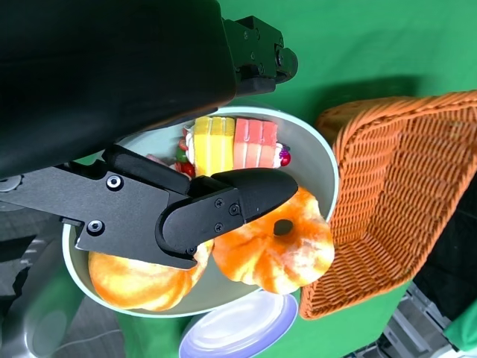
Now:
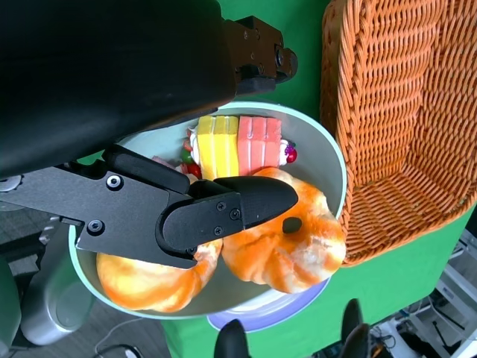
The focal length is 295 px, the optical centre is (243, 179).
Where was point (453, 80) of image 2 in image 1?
[407, 177]
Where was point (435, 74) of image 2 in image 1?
[395, 169]
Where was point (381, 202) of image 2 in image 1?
[343, 264]
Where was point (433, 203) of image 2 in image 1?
[384, 270]
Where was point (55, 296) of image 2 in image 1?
[34, 323]
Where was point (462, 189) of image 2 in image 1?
[408, 261]
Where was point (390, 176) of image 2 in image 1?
[353, 241]
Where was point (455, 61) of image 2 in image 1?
[410, 164]
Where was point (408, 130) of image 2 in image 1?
[371, 207]
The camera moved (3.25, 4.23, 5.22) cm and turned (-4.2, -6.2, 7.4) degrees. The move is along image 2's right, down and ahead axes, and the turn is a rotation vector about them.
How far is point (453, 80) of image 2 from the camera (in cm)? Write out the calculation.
Same point in image 1: (407, 177)
Lens distortion: small
Corrected for the turn = (407, 177) rotated by (4.2, 6.2, -7.4) degrees = (450, 130)
Shift in y = 130 - 80 = 50 px
Pixels from centre = 130 - 179 = -49 px
Depth = (focal length * move down - pixels from centre * move ahead) / shift = (295 * 4.23 - (-49) * 5.22) / 50 = (1247.85 - (-255.78)) / 50 = 1503.63 / 50 = 30.1 cm
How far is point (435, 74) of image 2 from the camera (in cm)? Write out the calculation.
Same point in image 1: (395, 169)
Lens distortion: small
Corrected for the turn = (395, 169) rotated by (4.2, 6.2, -7.4) degrees = (435, 123)
Shift in y = 123 - 74 = 49 px
Pixels from centre = 123 - 179 = -56 px
Depth = (focal length * move down - pixels from centre * move ahead) / shift = (295 * 4.23 - (-56) * 5.22) / 49 = (1247.85 - (-292.32)) / 49 = 1540.17 / 49 = 31.4 cm
